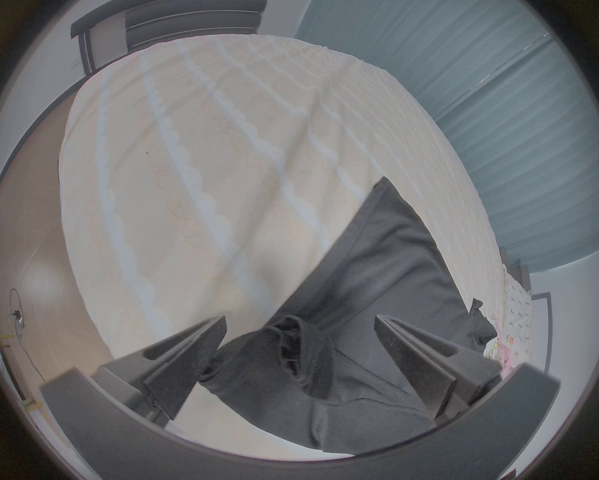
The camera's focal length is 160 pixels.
Estimate the true distance between pixel (322, 179) and pixel (289, 153). Use a full sentence. -> The distance from pixel (322, 179) to pixel (289, 153) is 44 mm.
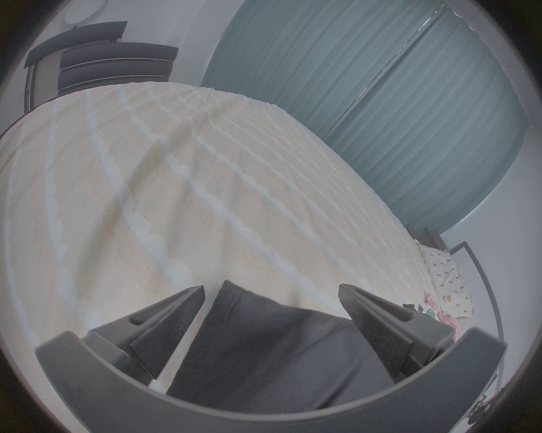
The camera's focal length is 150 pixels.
Estimate the true distance between pixel (148, 262) and pixel (320, 91). Use a full sentence. -> The distance from pixel (148, 262) to pixel (320, 91) is 1636 mm.
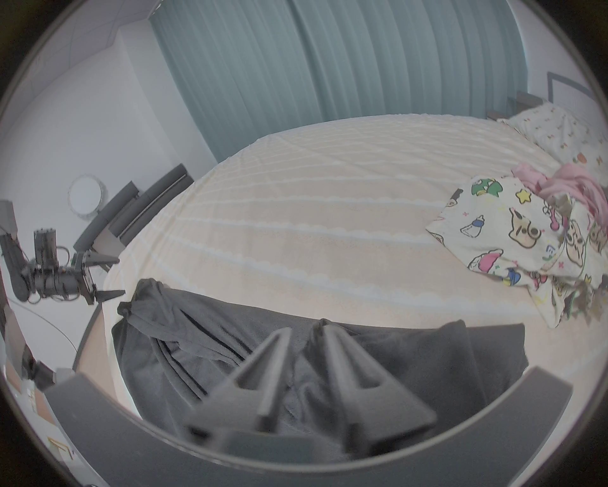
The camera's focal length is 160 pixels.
Estimate the true distance between pixel (177, 127) and pixel (201, 142). Use a full sentence. -> The distance from pixel (177, 127) to pixel (201, 142) is 404 mm.
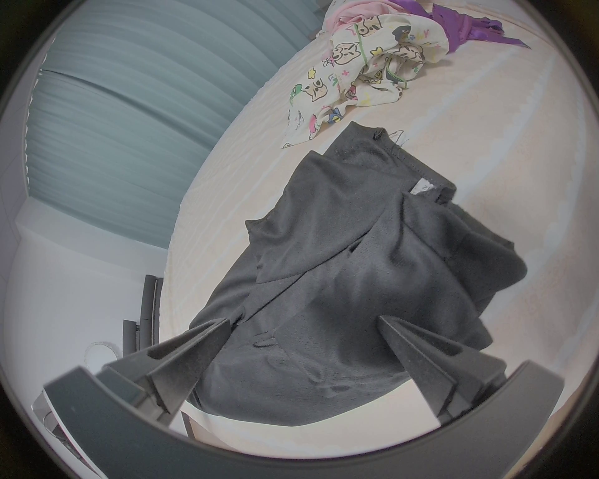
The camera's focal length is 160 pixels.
Estimate the true distance between pixel (401, 337) and pixel (177, 154). Use a full sentence. -> The distance from pixel (401, 337) to pixel (177, 154) is 1871 mm.
